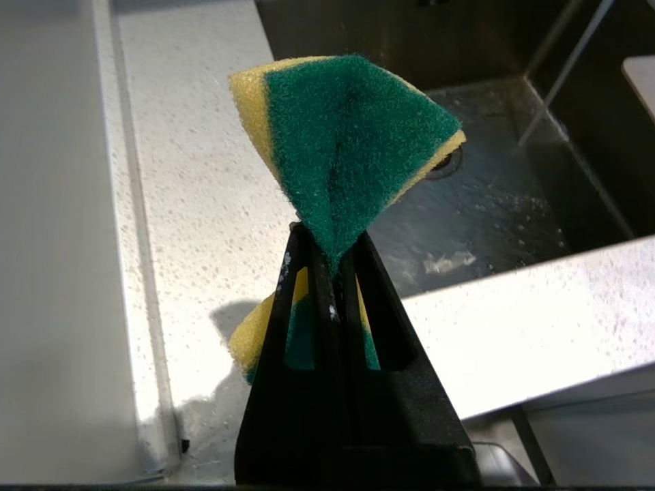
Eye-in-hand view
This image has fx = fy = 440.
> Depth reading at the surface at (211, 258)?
The depth is 341 mm.
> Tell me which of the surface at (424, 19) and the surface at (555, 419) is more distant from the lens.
The surface at (555, 419).
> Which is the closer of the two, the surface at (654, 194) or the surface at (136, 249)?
The nearer one is the surface at (136, 249).
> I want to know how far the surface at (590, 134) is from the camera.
709 mm from the camera.
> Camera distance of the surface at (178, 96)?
Its depth is about 407 mm.
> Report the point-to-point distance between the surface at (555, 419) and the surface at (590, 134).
That's roughly 570 mm.
